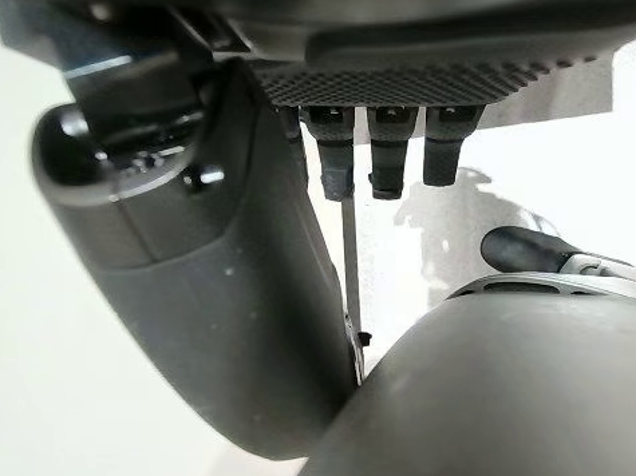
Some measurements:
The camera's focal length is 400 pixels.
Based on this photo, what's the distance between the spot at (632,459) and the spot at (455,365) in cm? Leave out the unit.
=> 4.1
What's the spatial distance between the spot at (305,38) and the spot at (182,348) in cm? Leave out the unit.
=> 5.0
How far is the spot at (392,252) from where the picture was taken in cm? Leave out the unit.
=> 73.6
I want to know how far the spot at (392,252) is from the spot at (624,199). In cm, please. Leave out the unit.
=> 37.1
